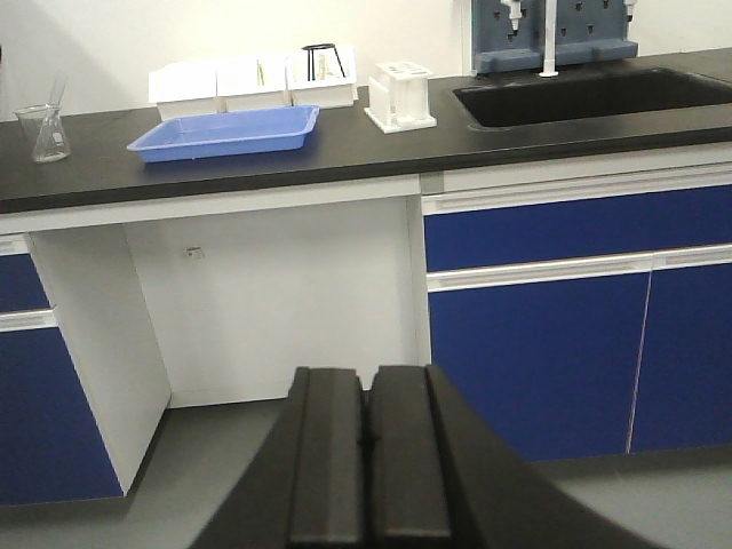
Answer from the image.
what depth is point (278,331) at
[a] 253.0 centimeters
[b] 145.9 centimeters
[b]

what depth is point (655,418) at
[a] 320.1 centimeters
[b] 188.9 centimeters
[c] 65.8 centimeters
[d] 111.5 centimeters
[d]

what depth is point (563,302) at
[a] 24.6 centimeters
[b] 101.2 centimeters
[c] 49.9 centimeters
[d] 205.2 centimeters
[b]

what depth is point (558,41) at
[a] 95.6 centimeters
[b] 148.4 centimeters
[b]

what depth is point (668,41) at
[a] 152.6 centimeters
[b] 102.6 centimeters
[a]

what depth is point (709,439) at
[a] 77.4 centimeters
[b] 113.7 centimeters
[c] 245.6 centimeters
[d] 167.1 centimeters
[b]

